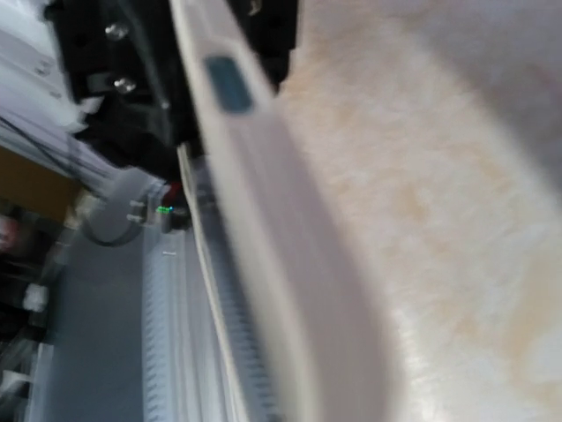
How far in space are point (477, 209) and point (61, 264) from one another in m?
0.81

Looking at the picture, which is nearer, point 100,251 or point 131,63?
point 131,63

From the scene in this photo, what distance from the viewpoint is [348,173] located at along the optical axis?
0.34m

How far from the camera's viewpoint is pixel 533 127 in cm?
23.9

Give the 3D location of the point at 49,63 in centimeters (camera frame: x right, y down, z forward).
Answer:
(-22.5, -14.4, 39.7)

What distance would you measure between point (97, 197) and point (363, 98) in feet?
1.91

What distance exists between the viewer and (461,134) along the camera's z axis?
0.28 metres

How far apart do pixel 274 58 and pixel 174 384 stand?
31.8 cm

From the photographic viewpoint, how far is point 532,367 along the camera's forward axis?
190 millimetres

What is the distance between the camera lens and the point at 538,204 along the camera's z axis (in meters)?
0.22

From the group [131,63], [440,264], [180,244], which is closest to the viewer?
[131,63]

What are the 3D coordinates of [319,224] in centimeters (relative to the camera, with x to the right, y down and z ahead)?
(0.4, 0.1, 4.8)

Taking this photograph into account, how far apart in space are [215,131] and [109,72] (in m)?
0.14

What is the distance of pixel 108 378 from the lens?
497mm

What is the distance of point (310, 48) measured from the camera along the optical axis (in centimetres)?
46.4

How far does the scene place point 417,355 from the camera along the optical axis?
238 millimetres

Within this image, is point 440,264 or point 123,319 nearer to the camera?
point 440,264

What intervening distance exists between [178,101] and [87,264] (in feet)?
2.23

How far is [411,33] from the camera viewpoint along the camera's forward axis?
0.35m

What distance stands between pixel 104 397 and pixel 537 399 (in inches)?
18.27

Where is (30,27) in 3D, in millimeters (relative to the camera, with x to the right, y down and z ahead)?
(-172, -126, 273)

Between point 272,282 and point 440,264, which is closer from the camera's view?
point 272,282

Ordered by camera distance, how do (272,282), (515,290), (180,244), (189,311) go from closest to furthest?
(272,282), (515,290), (189,311), (180,244)
